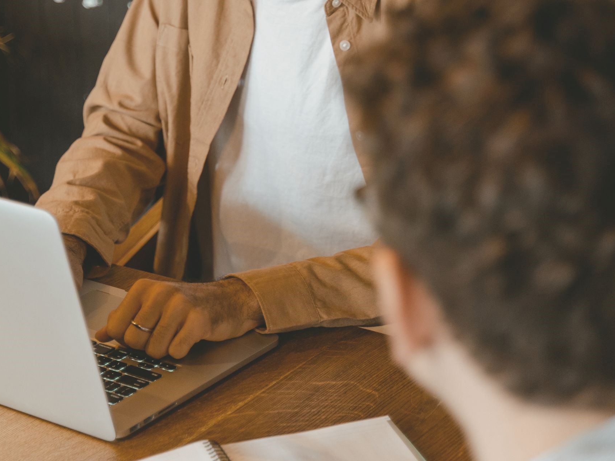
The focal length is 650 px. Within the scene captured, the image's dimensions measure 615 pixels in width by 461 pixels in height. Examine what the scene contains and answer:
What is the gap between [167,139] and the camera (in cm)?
155

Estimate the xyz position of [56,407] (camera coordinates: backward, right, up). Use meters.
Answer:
(-0.76, -0.29, -0.21)

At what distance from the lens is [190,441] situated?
30.1 inches

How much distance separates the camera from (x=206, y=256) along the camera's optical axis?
67.7 inches

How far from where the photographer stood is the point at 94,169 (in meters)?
1.35

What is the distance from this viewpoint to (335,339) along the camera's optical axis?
1005mm

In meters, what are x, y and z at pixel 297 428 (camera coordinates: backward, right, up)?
(-0.78, -0.01, -0.24)

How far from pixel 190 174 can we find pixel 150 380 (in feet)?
2.43

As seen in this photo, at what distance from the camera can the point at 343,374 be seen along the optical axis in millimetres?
904

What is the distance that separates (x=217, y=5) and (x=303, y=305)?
789mm

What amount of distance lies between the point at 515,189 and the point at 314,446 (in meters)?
0.51

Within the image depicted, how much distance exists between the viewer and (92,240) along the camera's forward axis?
118 cm

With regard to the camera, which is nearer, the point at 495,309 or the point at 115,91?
the point at 495,309

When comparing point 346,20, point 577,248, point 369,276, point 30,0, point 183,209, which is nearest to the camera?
point 577,248

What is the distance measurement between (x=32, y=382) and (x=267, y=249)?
848 millimetres

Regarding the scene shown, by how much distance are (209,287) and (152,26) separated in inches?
31.1

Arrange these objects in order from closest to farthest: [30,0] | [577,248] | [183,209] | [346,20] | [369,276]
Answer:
[577,248], [369,276], [346,20], [183,209], [30,0]

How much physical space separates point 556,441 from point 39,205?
3.80 feet

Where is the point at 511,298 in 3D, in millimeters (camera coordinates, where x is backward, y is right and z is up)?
(-343, 107, -35)

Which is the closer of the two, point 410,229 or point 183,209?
point 410,229

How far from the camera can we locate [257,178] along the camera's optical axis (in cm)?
153

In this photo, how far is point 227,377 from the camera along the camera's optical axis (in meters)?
0.90

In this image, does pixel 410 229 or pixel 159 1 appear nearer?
pixel 410 229
